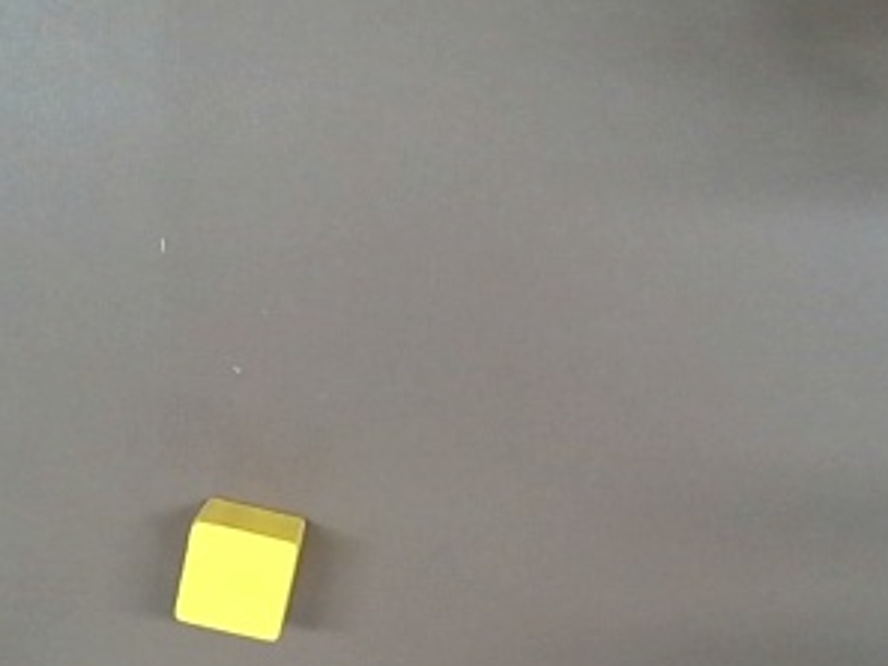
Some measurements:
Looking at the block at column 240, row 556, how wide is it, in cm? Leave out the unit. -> 4.8
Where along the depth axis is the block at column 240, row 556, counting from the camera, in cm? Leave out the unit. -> 53.2
